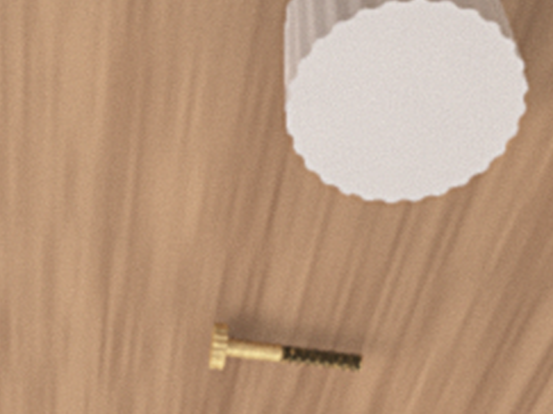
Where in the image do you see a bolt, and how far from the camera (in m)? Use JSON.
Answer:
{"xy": [276, 353], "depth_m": 0.200}

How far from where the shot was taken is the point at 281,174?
0.18 metres

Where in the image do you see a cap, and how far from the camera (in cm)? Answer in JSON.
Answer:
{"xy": [399, 67], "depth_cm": 13.9}

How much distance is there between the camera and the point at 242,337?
20.6 centimetres

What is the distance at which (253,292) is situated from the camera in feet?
0.65

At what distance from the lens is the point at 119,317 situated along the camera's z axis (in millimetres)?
202
